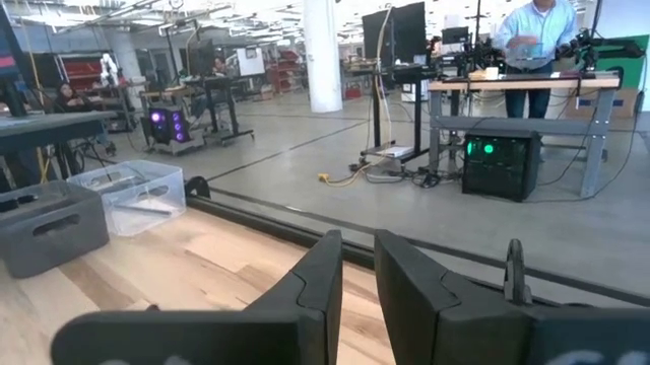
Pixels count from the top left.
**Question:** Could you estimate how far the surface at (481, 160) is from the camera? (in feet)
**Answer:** 8.1

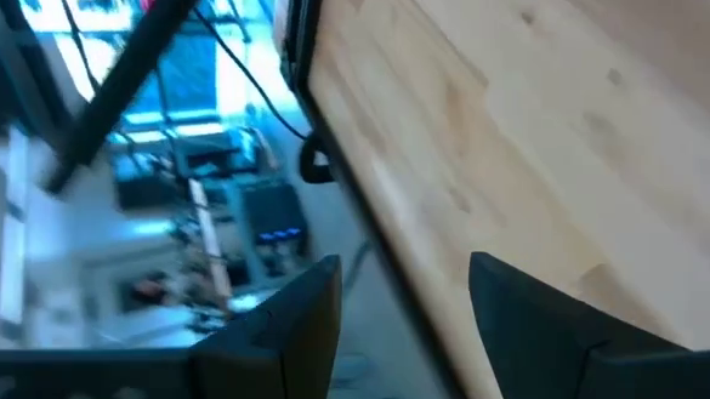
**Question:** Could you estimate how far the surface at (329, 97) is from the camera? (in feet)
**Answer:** 1.9

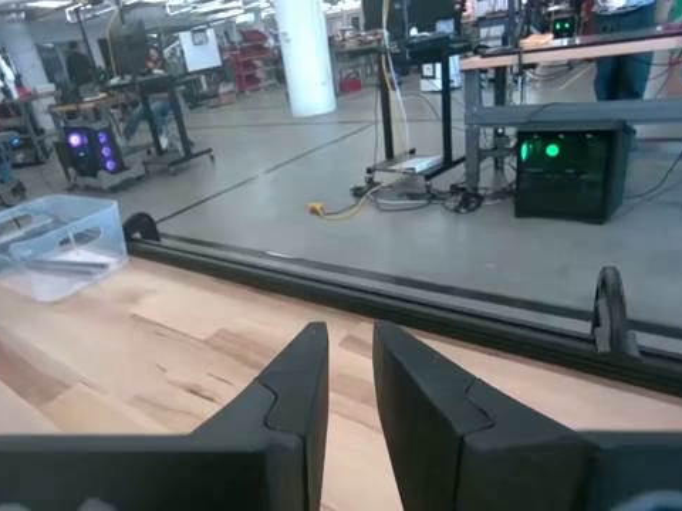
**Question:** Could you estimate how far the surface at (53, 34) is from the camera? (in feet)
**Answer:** 13.2

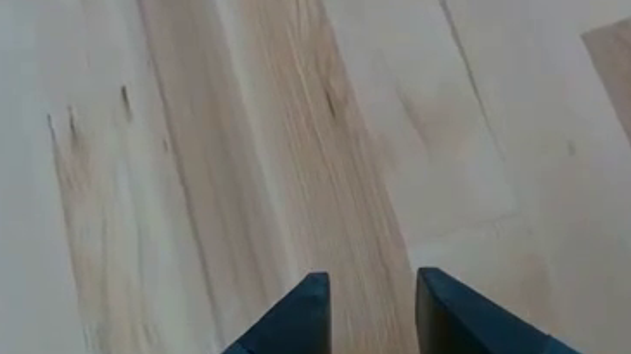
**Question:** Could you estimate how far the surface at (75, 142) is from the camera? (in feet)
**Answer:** 0.8

